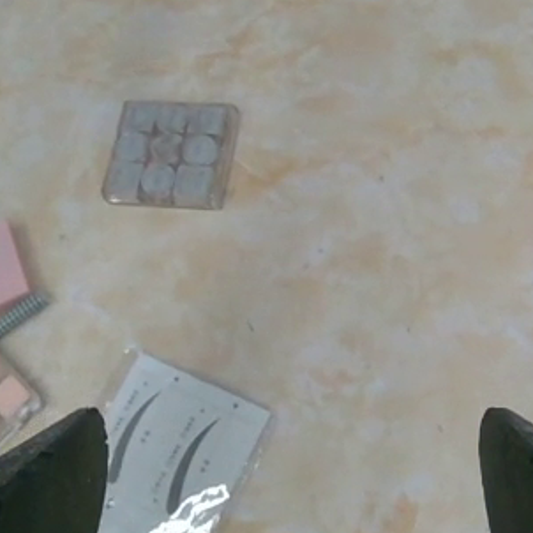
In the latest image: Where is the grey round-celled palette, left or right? Left.
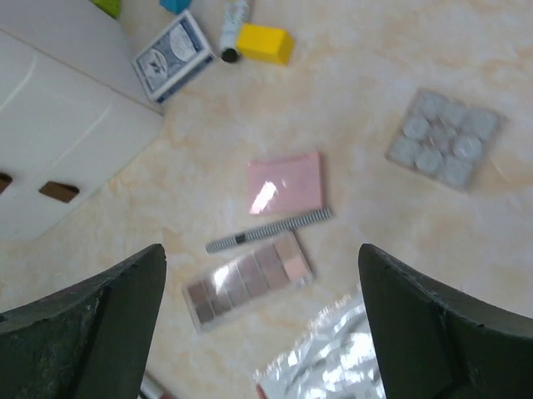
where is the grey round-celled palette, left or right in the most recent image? Right.
